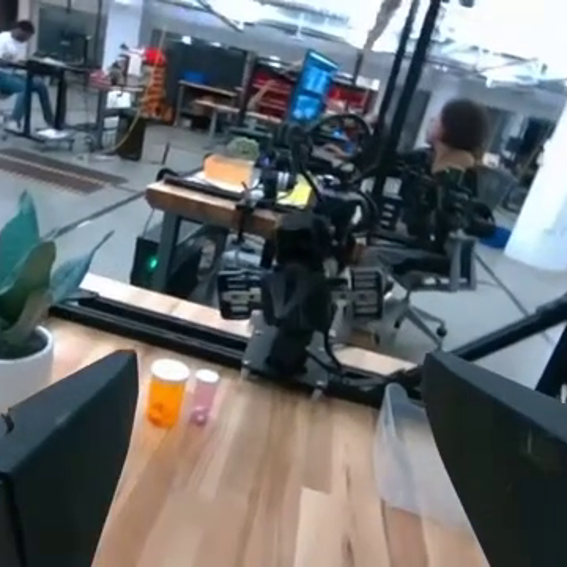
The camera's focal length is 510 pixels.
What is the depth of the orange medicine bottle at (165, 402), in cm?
62.4
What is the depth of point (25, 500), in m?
0.062
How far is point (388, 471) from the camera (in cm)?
57.9
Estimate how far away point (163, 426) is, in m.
0.617
